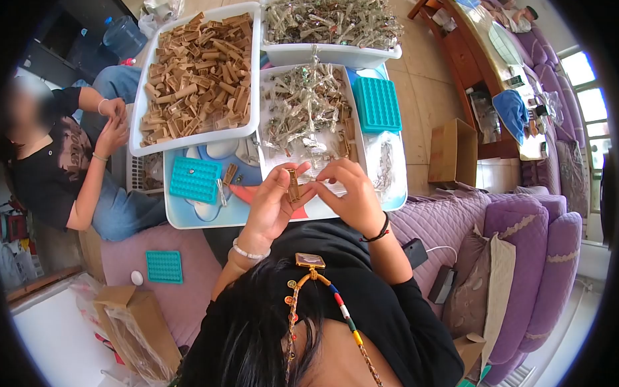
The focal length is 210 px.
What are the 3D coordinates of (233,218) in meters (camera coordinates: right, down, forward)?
(-0.168, 0.054, 0.426)

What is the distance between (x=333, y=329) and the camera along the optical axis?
0.653 ft

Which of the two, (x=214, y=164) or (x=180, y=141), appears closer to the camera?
(x=180, y=141)

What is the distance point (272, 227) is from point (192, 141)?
0.20 meters

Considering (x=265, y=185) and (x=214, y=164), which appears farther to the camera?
(x=214, y=164)

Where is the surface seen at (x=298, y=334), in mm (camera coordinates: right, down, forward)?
(-12, 160, 193)

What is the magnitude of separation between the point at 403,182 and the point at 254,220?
0.36 meters

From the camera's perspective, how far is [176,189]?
1.330 ft

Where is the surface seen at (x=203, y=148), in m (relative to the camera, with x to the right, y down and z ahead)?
(-0.245, -0.105, 0.420)

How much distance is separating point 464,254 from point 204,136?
810 mm

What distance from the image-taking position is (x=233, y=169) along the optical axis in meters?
0.42

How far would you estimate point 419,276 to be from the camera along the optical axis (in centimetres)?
54.7

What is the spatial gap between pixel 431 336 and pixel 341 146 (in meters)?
0.39

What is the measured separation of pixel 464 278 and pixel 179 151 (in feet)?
3.04

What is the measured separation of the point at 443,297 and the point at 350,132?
61.6cm

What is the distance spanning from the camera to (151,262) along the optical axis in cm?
44.9

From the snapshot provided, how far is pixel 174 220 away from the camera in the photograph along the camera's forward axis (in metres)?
0.41

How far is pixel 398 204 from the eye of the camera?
0.45m

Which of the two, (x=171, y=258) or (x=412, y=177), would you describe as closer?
(x=171, y=258)

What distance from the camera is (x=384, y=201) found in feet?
1.41

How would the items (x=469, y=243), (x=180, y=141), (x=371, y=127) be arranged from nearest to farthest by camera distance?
1. (x=180, y=141)
2. (x=371, y=127)
3. (x=469, y=243)

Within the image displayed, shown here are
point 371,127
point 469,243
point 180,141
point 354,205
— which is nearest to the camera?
point 354,205

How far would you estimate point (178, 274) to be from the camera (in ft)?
1.52
